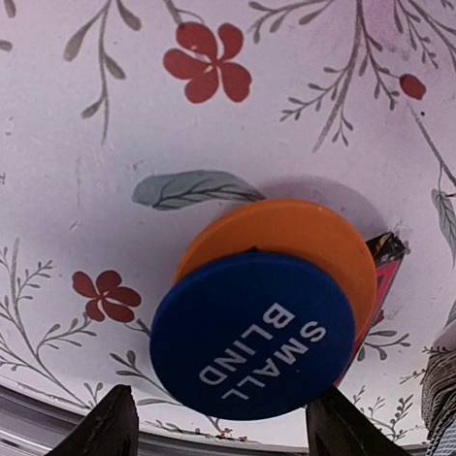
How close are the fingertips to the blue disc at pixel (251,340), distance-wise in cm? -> About 3.8 centimetres
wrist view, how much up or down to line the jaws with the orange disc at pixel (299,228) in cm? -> Up by 6.0 centimetres
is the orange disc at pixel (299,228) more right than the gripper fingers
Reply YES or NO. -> YES
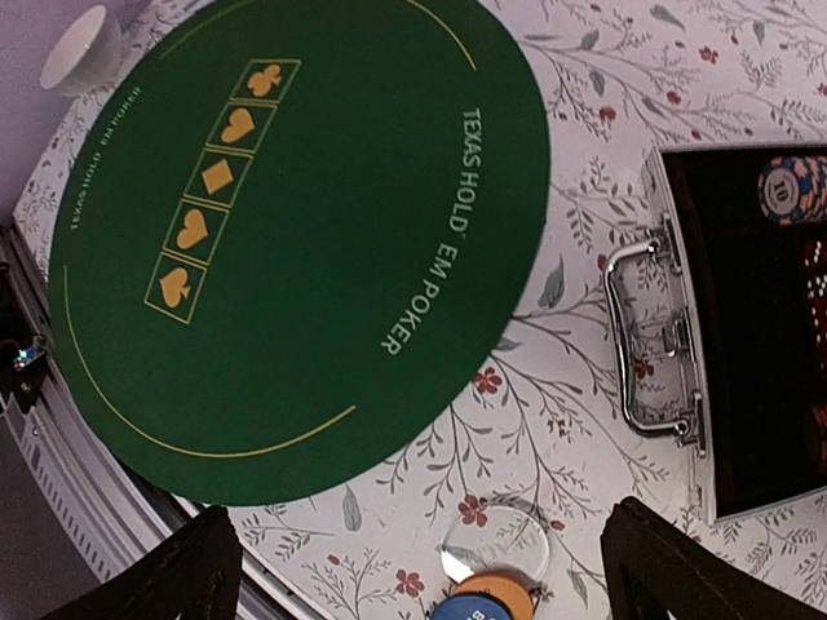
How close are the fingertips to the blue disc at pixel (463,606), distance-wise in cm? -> About 15.8 centimetres
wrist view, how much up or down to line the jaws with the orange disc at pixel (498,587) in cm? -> Down by 13.8 centimetres
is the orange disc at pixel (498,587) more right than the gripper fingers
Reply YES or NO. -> YES
